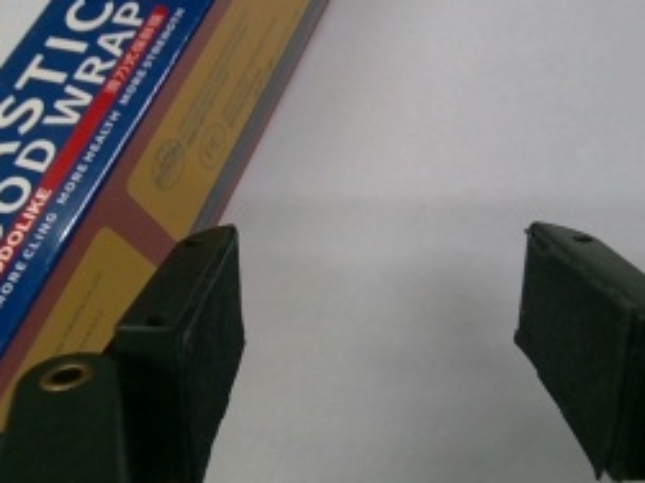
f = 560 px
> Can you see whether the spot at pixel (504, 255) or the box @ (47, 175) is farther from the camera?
spot at pixel (504, 255)
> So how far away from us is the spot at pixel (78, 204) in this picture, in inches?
4.9
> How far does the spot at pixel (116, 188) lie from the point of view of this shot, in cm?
13.0
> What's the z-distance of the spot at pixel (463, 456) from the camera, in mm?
134
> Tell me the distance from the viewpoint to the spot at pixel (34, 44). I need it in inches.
6.0
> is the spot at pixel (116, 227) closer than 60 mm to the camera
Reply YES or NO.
NO
